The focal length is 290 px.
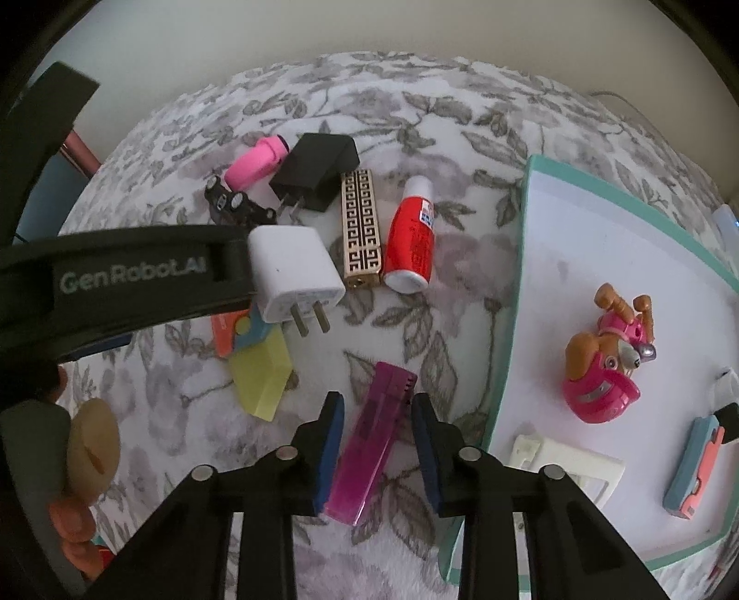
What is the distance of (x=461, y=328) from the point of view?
14.1 centimetres

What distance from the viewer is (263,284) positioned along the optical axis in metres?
0.12

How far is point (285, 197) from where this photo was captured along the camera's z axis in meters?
0.17

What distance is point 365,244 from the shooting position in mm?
145

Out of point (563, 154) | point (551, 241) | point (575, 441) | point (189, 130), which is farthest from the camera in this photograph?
point (189, 130)

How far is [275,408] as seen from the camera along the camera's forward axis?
5.28 inches

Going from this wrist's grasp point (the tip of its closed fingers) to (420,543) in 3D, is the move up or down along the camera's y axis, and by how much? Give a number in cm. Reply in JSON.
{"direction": "down", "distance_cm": 7.2}

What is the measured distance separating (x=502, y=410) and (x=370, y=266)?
0.317 ft

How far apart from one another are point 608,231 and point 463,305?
130mm

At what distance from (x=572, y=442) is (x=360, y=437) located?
0.356 feet

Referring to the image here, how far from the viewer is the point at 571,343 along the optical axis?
10.4 cm

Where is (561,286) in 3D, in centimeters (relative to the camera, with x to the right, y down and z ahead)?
(10.6, -2.2, 13.6)

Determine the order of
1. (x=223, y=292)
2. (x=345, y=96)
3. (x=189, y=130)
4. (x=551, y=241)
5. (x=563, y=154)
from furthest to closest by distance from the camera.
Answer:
(x=189, y=130)
(x=345, y=96)
(x=563, y=154)
(x=551, y=241)
(x=223, y=292)

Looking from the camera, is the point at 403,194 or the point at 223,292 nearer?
the point at 223,292

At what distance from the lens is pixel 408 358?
14.0 centimetres

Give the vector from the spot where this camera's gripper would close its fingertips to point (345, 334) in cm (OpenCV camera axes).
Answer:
(-1.6, -3.2, 1.8)

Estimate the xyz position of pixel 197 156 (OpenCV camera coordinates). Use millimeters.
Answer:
(-202, -193, 235)

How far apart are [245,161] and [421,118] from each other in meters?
0.15

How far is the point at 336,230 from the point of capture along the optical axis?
6.63 inches

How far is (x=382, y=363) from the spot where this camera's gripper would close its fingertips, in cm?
1.9

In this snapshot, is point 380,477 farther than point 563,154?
No

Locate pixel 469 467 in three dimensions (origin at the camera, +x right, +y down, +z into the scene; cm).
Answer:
(2.7, 4.1, 7.1)

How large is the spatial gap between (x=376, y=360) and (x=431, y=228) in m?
0.07

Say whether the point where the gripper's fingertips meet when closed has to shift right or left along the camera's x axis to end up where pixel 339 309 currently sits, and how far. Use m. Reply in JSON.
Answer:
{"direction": "left", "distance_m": 0.020}

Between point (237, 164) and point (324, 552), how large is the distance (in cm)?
23.5

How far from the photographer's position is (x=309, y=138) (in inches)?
6.45

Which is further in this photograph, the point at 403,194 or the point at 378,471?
the point at 403,194
